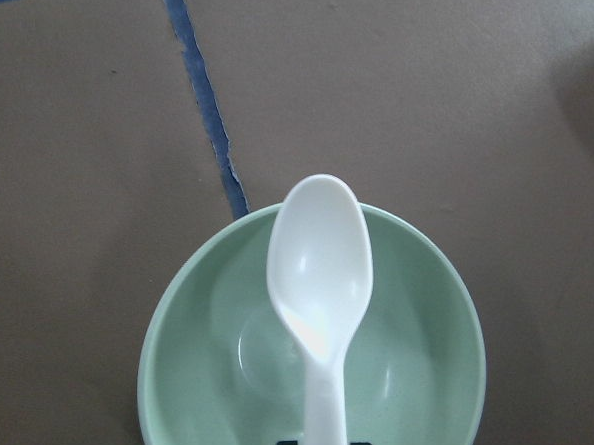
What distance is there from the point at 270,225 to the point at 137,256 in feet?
0.243

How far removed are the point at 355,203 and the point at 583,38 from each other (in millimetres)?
211

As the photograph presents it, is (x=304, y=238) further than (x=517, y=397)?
No

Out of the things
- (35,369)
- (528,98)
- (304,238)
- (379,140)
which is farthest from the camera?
(528,98)

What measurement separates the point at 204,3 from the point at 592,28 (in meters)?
0.232

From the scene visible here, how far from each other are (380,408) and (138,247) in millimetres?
136

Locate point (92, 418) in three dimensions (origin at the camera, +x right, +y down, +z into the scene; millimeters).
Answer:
(-93, 89, 211)

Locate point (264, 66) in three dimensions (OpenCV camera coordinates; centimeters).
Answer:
(-1.7, -8.0, 23.9)

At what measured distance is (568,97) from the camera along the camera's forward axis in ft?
0.906

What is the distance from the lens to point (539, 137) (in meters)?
0.270

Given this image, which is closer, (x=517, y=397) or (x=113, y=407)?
(x=113, y=407)

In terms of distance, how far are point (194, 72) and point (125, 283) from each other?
10.8cm

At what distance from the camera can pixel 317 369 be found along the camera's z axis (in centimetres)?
14.8

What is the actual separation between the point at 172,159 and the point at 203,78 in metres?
0.044

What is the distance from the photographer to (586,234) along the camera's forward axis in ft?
0.895

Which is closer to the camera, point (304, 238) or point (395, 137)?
point (304, 238)

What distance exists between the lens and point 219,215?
23.0cm

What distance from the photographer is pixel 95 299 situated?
21.5 centimetres

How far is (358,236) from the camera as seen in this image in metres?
0.172

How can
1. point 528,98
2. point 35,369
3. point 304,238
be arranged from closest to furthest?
1. point 304,238
2. point 35,369
3. point 528,98

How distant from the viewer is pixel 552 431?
259mm

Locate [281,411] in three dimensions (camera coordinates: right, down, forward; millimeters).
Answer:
(-7, 86, 212)

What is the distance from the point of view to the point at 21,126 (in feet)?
0.699
